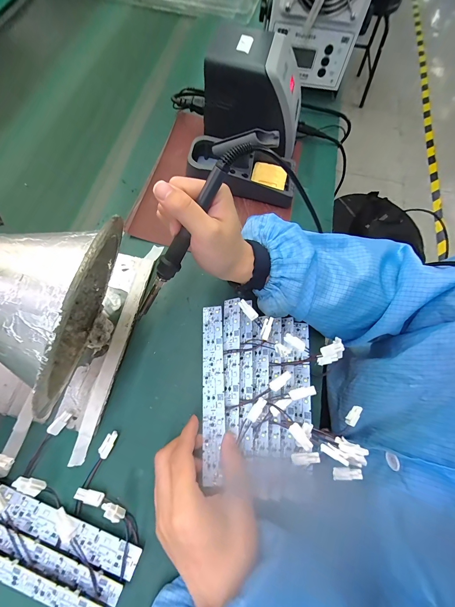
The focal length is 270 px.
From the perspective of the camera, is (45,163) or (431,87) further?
(431,87)

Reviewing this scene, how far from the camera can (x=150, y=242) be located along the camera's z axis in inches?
15.13

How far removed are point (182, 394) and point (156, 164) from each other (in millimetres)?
365

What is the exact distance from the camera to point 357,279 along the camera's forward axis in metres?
0.305

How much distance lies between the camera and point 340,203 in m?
0.837

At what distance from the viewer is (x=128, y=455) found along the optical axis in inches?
11.16

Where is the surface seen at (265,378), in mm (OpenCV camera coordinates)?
(44, 87, 308)

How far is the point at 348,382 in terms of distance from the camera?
0.383 m

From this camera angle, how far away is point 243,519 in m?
0.228

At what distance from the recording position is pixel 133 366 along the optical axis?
1.044 feet

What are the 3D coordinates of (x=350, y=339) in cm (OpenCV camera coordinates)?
(16.6, 4.8, 36.0)

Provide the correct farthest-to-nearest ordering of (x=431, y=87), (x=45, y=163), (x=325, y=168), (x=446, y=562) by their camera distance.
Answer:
(x=431, y=87) → (x=325, y=168) → (x=45, y=163) → (x=446, y=562)

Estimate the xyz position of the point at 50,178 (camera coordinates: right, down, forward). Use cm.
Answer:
(-28.5, -20.0, 42.7)

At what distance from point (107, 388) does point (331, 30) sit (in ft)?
2.144

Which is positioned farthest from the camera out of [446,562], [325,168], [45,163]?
[325,168]

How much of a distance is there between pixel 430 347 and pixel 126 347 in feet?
1.109

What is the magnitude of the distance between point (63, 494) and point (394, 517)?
342 mm

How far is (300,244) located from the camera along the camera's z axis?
286 mm

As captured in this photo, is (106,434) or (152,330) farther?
(152,330)

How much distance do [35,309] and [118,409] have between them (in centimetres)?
17.4

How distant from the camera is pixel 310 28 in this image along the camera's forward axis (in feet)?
1.470

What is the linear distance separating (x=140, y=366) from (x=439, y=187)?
194.3cm

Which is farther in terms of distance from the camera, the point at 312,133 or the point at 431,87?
the point at 431,87
